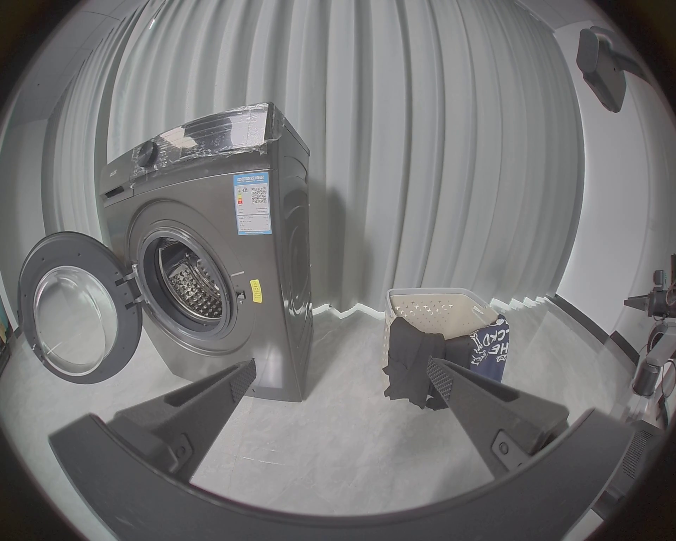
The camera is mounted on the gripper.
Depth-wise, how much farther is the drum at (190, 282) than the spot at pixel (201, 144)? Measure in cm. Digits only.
40.0
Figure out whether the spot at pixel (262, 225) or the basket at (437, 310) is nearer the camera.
spot at pixel (262, 225)
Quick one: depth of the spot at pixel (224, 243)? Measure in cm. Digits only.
33.1
